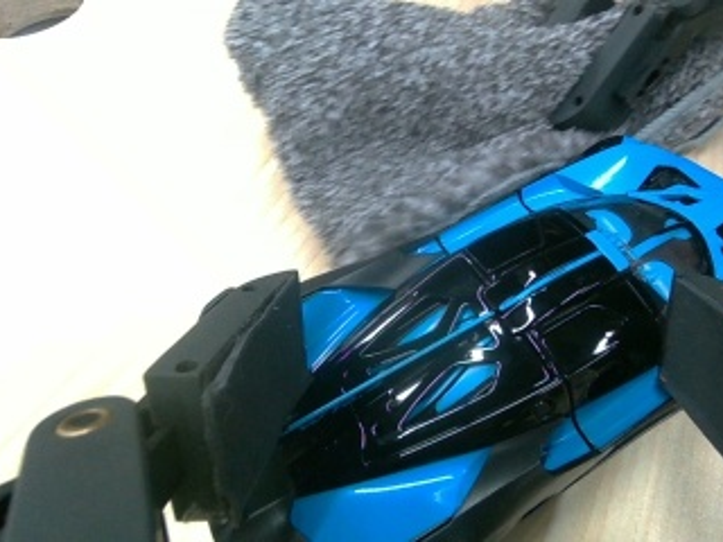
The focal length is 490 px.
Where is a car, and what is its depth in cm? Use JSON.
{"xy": [484, 333], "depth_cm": 8.8}
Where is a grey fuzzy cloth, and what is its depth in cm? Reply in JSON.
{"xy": [407, 93], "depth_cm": 13.1}
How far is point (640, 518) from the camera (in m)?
0.11
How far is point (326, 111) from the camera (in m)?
0.13
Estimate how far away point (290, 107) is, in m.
0.13
